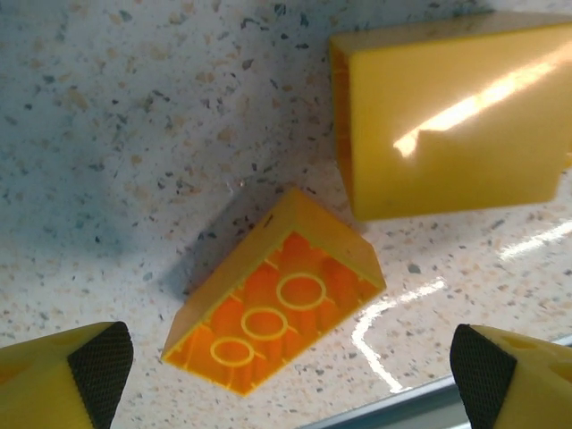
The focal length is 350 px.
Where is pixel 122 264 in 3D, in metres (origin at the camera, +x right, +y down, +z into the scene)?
(-0.054, 0.017, 0.115)

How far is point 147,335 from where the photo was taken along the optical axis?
0.133m

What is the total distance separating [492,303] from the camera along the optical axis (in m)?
0.124

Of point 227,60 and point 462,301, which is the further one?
point 462,301

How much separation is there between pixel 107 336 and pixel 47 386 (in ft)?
0.065

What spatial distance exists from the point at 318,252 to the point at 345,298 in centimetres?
1.6

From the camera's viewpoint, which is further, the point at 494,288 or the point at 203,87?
the point at 494,288

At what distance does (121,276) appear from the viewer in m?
0.117

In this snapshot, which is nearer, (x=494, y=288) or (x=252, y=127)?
(x=252, y=127)

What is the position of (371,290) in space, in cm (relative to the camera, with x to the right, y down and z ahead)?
(2.2, 2.0, 9.0)

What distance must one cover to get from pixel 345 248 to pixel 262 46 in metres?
0.052

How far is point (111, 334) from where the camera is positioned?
0.084 m

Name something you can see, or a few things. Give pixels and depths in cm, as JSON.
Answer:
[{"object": "upturned orange-yellow plastic lego brick", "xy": [278, 295], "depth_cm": 9.1}, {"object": "speckled bench", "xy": [134, 134], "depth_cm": 9.2}]

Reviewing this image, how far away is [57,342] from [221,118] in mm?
64

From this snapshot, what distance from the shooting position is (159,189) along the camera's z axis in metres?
0.100

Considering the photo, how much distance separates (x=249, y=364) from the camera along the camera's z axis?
0.110 meters

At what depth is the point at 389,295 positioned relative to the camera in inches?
4.79

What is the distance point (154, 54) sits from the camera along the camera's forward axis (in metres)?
0.081
